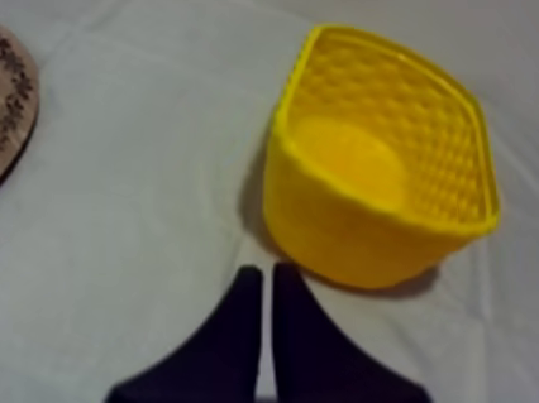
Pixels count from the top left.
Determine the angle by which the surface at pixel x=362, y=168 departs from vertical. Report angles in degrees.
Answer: Roughly 88°
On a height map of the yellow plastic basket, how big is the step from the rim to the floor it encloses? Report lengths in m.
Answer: Roughly 0.11 metres
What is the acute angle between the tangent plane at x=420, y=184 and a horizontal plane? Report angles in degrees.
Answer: Roughly 68°
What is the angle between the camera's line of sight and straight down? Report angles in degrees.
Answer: Roughly 42°
